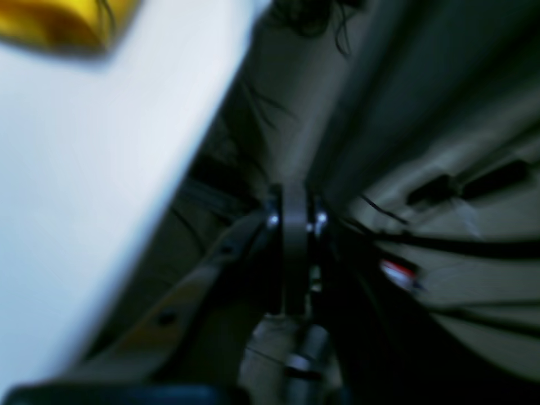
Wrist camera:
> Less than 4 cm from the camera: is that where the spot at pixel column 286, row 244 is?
nope
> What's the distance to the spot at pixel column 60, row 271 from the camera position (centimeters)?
14.2 cm
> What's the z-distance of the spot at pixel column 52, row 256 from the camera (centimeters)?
14.3 cm
